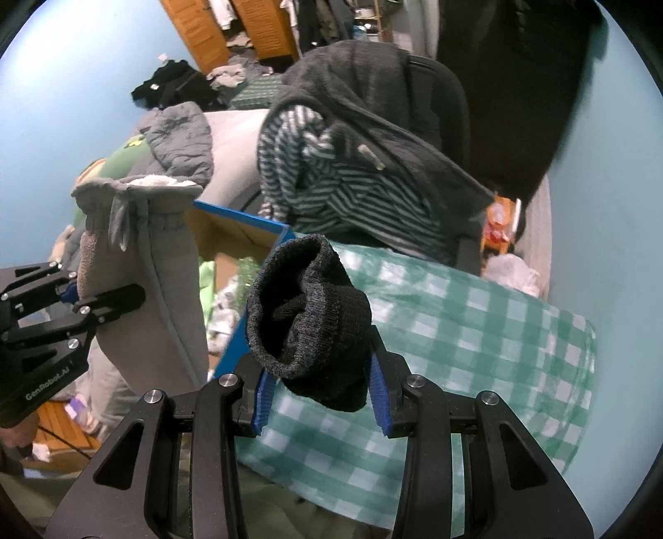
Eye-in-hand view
Which is farther out, the checked cloth at <476, 331> or the matt knitted dark sock at <306, 315>?
=> the checked cloth
What is the Euclidean distance between the checked cloth at <476, 331> and the matt knitted dark sock at <306, 315> (cm)?
=> approx. 32.9 cm
I'm checking: the point at <162, 456> further than 2.3 cm from the camera?
=> yes
What's the distance to the point at <227, 178> from the camera position (cm)?
=> approx. 99.3 cm
depth of the point at <343, 440>
[cm]
=> approx. 29.3 cm
How far does the point at <409, 112> lie from the point of view of this shot (cm)?
=> approx. 40.7 cm
